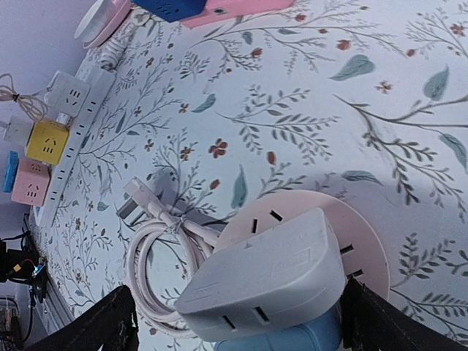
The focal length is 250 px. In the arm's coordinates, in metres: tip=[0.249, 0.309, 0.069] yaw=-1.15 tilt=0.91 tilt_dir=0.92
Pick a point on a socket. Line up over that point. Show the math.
Socket: pixel (99, 80)
Going straight down, the gripper lands at: (238, 301)
Offset right in the picture: about -0.262 m
Offset up in the picture: about 0.271 m
Picture right, in the arm's axes = (cos(yaw), sin(yaw)) = (cos(-1.15), sin(-1.15)) = (0.408, -0.913)
Picture up, in the arm's axes = (-sin(yaw), cos(yaw)) = (0.913, 0.408)
Move = offset right * picture right + offset up * picture up = -0.262 * (0.408, -0.913) + 0.271 * (0.913, 0.408) = (0.141, 0.350) m
New position = tip + move = (0.249, 0.309) + (0.141, 0.350) = (0.390, 0.659) m
Length of the move = sqrt(0.141^2 + 0.350^2) = 0.377 m
Lined up before moving (within 0.02 m)? 0.377 >= 0.02, so no
